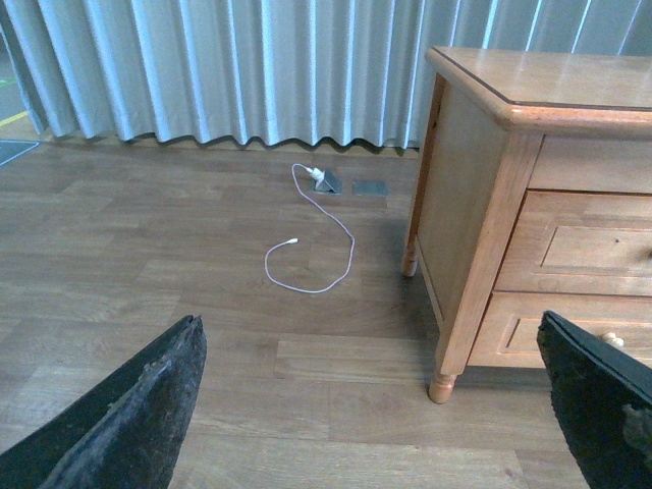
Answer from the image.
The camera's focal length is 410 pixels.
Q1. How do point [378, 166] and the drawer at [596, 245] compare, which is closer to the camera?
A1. The drawer at [596, 245].

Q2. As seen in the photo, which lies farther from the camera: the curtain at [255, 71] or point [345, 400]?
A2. The curtain at [255, 71].

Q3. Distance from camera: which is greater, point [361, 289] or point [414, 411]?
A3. Point [361, 289].

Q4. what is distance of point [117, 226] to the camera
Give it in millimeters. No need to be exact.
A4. 1159mm.

